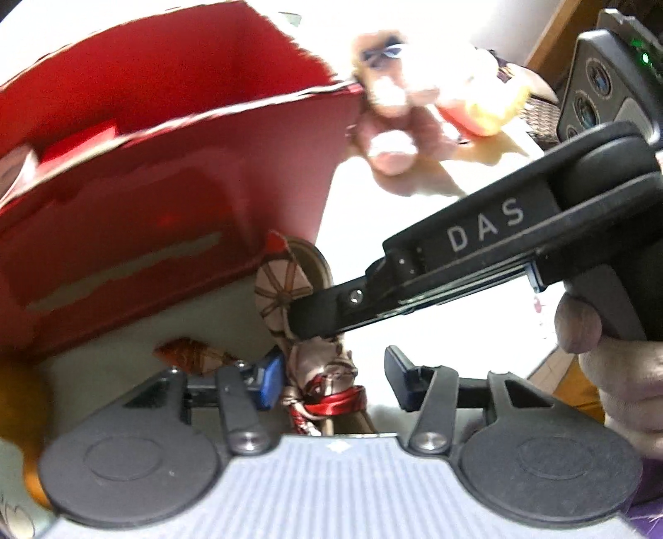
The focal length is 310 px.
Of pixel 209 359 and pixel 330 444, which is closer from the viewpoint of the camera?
pixel 330 444

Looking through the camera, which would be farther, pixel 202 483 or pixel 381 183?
pixel 381 183

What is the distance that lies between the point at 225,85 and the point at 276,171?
0.191 metres

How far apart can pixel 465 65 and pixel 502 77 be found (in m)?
0.738

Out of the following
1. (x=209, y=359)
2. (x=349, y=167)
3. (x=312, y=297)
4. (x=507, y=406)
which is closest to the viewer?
(x=507, y=406)

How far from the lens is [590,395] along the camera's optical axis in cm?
80.2

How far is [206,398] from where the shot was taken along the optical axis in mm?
88

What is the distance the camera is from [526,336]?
22.5 cm

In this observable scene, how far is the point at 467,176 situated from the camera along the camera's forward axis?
30.3 cm

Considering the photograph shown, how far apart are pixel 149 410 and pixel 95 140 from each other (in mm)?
235

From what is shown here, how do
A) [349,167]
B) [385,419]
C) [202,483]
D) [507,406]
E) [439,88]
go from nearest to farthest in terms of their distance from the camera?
[202,483], [507,406], [385,419], [439,88], [349,167]

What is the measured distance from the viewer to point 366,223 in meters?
0.243

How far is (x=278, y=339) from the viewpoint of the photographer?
0.424 feet

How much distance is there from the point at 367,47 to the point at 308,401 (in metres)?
0.274

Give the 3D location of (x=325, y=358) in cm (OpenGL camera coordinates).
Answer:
(-0.6, -3.3, -12.3)

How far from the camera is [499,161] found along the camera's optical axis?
0.336m

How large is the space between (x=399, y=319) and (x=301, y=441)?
156 mm

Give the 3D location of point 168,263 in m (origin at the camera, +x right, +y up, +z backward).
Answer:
(-0.085, 0.006, -0.135)

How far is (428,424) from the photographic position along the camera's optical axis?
0.066 metres

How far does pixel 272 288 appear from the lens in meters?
0.129

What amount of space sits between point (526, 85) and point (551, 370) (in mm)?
1191

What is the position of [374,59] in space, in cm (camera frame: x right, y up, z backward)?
(2.9, 19.2, -22.5)

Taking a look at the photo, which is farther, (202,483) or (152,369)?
(152,369)
